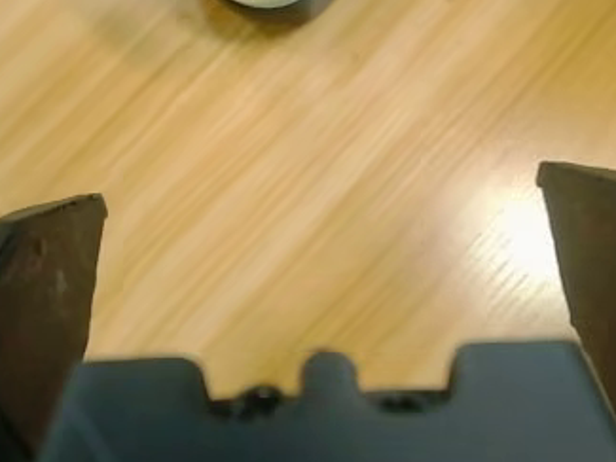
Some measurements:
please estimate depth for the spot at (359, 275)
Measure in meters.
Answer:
Maybe 0.254 metres.
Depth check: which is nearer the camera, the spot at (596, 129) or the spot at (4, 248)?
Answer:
That's the spot at (4, 248).
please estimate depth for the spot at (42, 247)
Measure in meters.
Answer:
Approximately 0.098 metres.
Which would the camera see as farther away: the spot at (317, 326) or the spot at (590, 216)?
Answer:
The spot at (317, 326).
